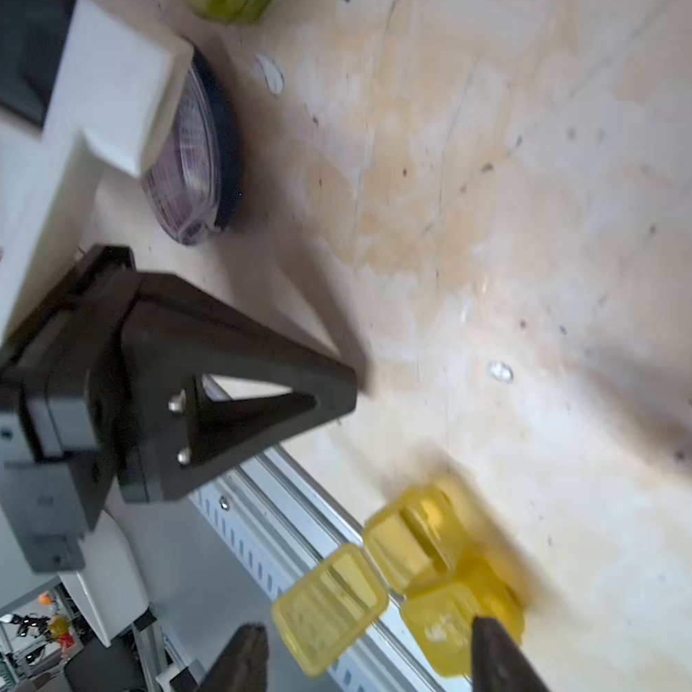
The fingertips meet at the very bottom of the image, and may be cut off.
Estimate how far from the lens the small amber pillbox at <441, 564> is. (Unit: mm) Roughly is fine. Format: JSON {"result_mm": 163}
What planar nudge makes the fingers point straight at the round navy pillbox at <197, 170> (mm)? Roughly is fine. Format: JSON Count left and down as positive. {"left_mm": 67, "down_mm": -81}
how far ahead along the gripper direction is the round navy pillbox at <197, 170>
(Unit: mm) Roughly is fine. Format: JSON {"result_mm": 140}
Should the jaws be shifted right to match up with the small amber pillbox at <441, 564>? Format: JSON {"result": true}
